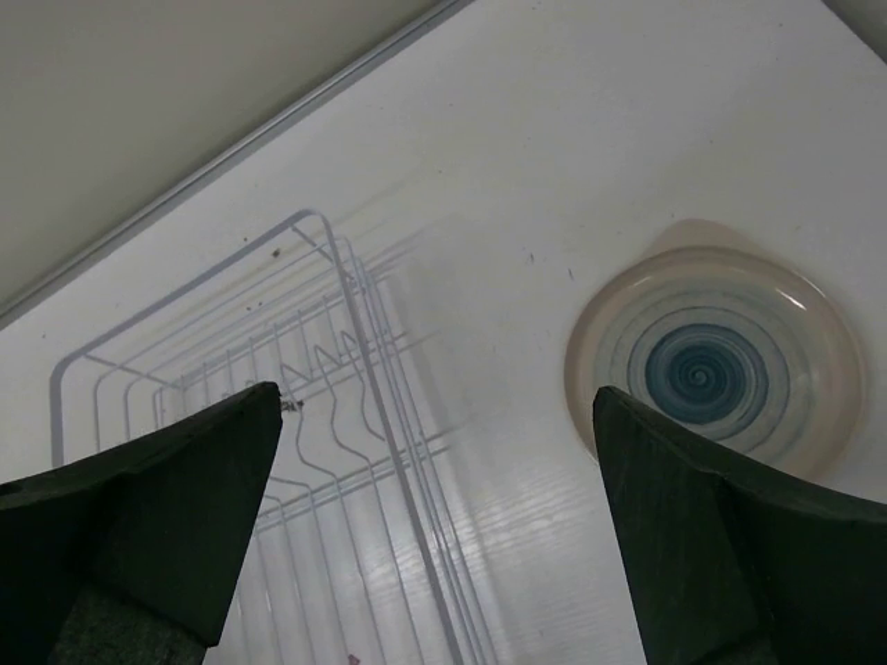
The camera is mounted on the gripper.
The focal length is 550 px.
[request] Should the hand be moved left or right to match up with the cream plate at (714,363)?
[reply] right
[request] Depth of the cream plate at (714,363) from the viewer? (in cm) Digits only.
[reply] 38.1
